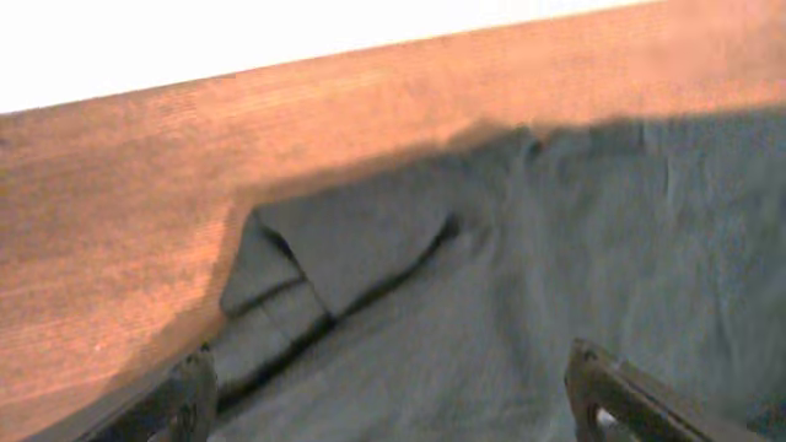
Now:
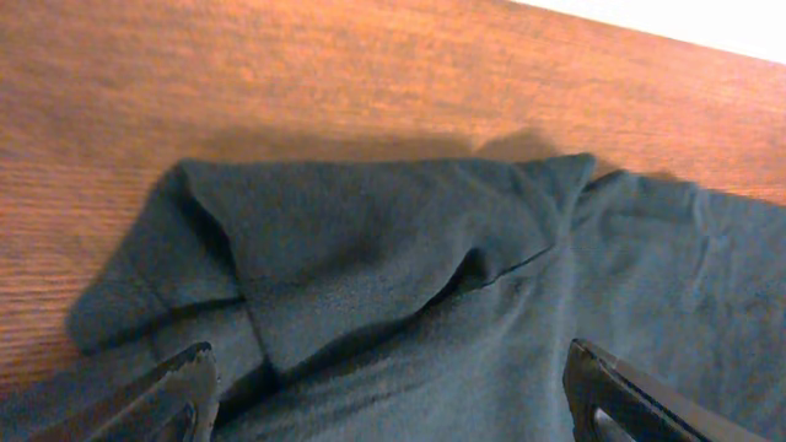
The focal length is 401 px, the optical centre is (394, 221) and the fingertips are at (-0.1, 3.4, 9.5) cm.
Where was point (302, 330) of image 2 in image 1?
[341, 288]
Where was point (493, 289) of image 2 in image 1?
[464, 239]
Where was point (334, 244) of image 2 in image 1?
[345, 235]
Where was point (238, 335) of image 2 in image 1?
[307, 297]
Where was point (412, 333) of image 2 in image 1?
[413, 277]
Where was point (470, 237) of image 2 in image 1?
[440, 208]
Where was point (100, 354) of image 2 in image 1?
[238, 317]
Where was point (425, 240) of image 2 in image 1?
[405, 218]
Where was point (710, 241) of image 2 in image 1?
[670, 159]
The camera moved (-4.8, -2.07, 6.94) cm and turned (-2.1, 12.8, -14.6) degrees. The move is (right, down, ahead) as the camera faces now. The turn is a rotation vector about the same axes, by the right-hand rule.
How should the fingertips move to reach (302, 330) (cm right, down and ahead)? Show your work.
Same point in image 1: (341, 288)
Lens distortion: small
With the camera's turn undone = (341, 288) rotated by (2.1, -12.8, 14.6) degrees = (232, 249)
Shift in y = 249 - 330 = -81 px
Pixels from centre = 249 - 221 = 28 px
Depth = (focal length × move down - pixels from centre × move ahead) / shift = (401 × (-2.07) - 28 × 6.94) / (-81) = (-830.07 - 194.32) / (-81) = -1024.39 / (-81) = 12.6 cm
Right of the camera = (x - centre x) × depth / focal length = (302 - 394) × 12.6 / 401 = -2.9 cm
Down from the camera = (y - centre y) × depth / focal length = (330 - 221) × 12.6 / 401 = 3.4 cm
Offset = (right, down, depth) - fingertips = (-2.9, 3.4, 12.6) - (-0.1, 3.4, 9.5) = (-2.8, 0.0, 3.1) cm
Is that point where the fingertips would close? no
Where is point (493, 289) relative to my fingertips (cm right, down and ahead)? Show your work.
Same point in image 1: (464, 239)
Lens distortion: small
With the camera's turn undone = (464, 239) rotated by (2.1, -12.8, 14.6) degrees = (370, 230)
Shift in x = 370 - 493 = -123 px
Pixels from centre = 370 - 394 = -24 px
Depth = (focal length × move right - pixels from centre × move ahead) / shift = (401 × (-4.8) - (-24) × 6.94) / (-123) = (-1924.8 - (-166.56)) / (-123) = -1758.24 / (-123) = 14.3 cm
Right of the camera = (x - centre x) × depth / focal length = (493 - 394) × 14.3 / 401 = 3.5 cm
Down from the camera = (y - centre y) × depth / focal length = (289 - 221) × 14.3 / 401 = 2.4 cm
Offset = (right, down, depth) - fingertips = (3.5, 2.4, 14.3) - (-0.1, 3.4, 9.5) = (3.6, -1.0, 4.8) cm
Is that point where the fingertips would close? no
